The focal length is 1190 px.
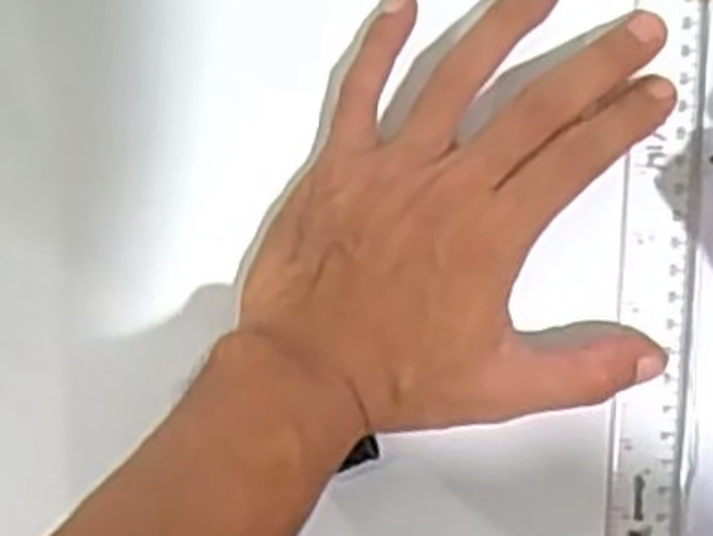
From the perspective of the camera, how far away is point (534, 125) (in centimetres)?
41.4

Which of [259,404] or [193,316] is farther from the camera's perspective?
[193,316]

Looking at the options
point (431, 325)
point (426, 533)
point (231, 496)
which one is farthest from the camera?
point (426, 533)

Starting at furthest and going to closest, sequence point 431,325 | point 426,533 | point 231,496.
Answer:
point 426,533, point 431,325, point 231,496

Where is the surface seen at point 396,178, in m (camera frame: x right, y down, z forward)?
(0.014, -0.032, 0.425)

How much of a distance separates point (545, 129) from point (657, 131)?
1.76 inches

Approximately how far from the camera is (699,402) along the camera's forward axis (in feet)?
1.414

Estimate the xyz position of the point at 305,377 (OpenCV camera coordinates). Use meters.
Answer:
(-0.017, 0.037, 0.402)

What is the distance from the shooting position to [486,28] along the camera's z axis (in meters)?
0.429

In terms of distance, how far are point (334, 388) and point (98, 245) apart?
0.127 metres

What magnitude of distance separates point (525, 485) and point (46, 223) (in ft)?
0.695

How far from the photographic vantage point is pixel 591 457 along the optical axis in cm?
43.8

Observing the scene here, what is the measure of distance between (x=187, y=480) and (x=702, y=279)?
199 millimetres

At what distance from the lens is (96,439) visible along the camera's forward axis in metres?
0.469

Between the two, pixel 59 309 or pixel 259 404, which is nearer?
pixel 259 404

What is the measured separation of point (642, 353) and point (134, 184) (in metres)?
0.206

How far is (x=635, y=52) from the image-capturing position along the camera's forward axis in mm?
420

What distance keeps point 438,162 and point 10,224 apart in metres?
0.176

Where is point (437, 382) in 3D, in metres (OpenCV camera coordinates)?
(0.028, 0.040, 0.412)

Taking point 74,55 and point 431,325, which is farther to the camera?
point 74,55

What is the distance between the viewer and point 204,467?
1.182 ft

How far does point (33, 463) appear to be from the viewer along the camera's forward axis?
471mm

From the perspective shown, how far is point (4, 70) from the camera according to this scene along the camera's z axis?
478 millimetres
